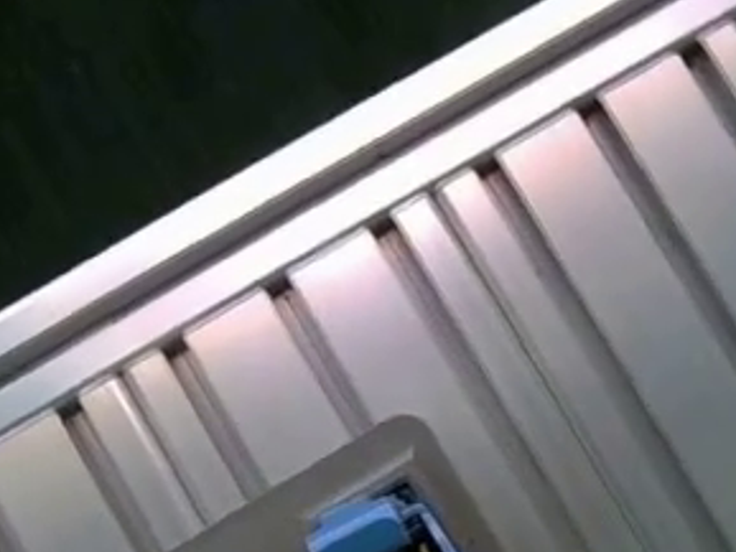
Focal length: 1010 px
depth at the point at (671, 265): 0.33 meters.
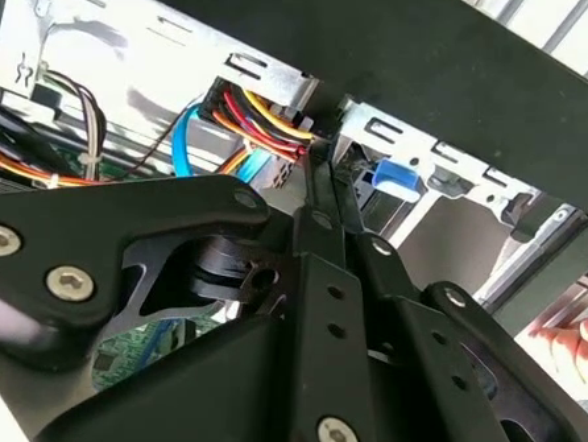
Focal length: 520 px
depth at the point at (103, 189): 0.09 meters.
